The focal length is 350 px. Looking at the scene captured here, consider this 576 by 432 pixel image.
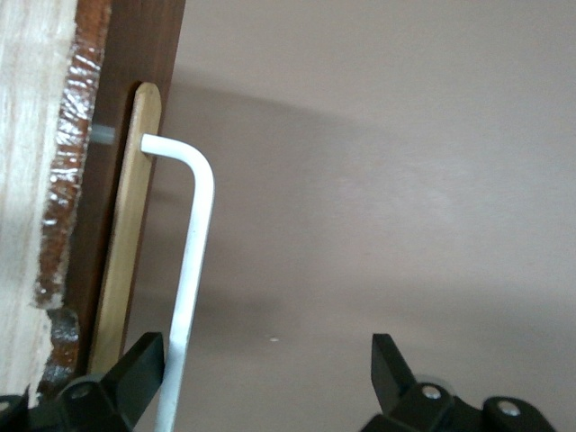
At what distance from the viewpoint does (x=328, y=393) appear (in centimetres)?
29.1

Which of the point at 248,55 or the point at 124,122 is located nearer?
the point at 124,122

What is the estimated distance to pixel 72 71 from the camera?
0.102m

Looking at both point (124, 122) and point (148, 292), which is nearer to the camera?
point (124, 122)

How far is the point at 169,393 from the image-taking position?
0.456 feet

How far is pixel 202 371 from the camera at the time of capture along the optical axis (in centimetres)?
28.5

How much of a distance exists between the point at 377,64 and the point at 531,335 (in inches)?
10.51

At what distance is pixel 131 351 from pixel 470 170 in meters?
0.282

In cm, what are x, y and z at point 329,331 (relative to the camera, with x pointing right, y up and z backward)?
(3.2, -9.3, -29.0)

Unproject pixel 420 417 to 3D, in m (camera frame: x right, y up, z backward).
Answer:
(0.036, -0.055, -0.096)

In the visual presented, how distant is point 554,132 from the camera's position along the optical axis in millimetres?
297

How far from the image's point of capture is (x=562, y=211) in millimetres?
299

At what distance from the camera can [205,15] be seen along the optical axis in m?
0.280

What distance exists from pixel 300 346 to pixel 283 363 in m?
0.020

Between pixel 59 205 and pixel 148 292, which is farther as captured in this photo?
pixel 148 292

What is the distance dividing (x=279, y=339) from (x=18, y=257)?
213mm

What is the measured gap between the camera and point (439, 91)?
11.49 inches

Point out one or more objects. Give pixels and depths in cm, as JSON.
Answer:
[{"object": "handle", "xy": [193, 261], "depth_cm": 13.4}]
